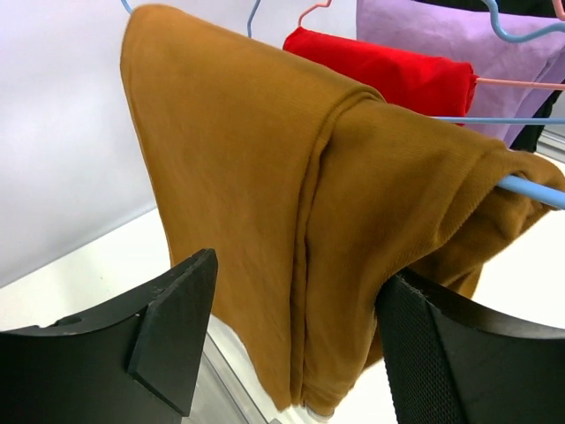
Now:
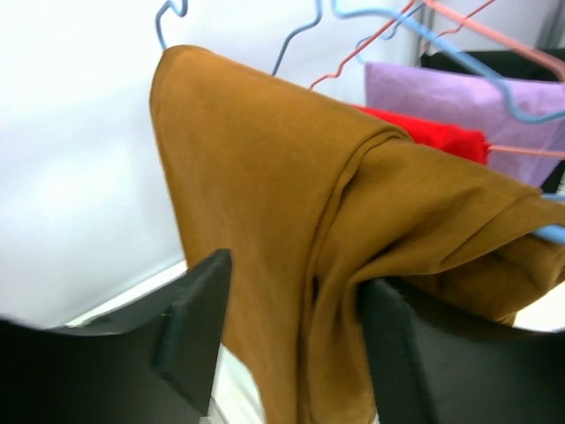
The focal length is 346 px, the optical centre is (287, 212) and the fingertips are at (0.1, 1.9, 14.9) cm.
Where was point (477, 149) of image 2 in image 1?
[464, 81]
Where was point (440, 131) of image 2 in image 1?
[428, 62]
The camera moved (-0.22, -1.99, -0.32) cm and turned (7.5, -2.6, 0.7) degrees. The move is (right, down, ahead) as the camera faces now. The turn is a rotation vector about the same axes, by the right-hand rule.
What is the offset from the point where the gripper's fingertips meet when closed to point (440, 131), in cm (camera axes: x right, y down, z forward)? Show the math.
Match in image 1: (428, 62)
Lens distortion: small
With the camera's turn undone = (428, 62) rotated by (-7.5, 2.6, -0.7) degrees = (438, 109)
Parallax in y = 109 − 131 = -22 px
Pixels from centre = 109 − 212 = -103 px
Depth = (focal length × move down − pixels from centre × move ahead) / parallax = (346 × (-1.99) − (-103) × (-0.32)) / (-22) = (-688.54 − 32.96) / (-22) = -721.5 / (-22) = 32.8 cm
Right of the camera ≈ 14.6 cm
Down from the camera ≈ -7.8 cm
Offset = (right, down, depth) − fingertips = (14.6, -7.8, 32.8) − (0.1, 1.9, 14.9) = (14.5, -9.7, 17.9) cm
Would the fingertips close on that exact spot? no
